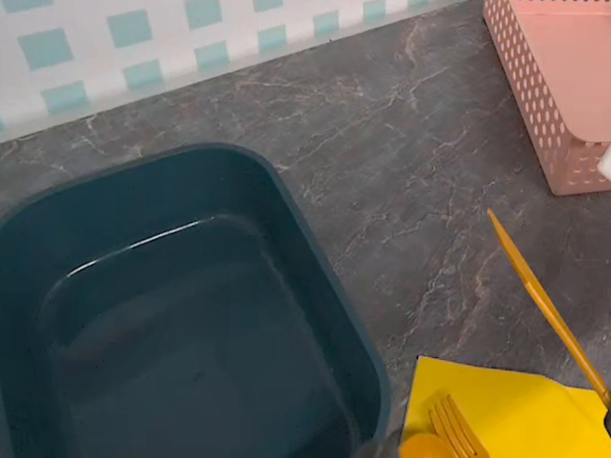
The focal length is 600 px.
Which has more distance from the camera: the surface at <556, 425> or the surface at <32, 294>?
surface at <32, 294>
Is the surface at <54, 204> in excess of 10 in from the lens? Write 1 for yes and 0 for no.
1
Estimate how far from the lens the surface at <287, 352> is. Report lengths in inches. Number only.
17.1
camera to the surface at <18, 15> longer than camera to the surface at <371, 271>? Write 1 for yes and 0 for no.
1
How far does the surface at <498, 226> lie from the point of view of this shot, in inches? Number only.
18.7
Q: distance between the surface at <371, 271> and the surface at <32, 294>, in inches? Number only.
8.0
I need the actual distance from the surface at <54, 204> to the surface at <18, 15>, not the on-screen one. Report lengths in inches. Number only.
7.2
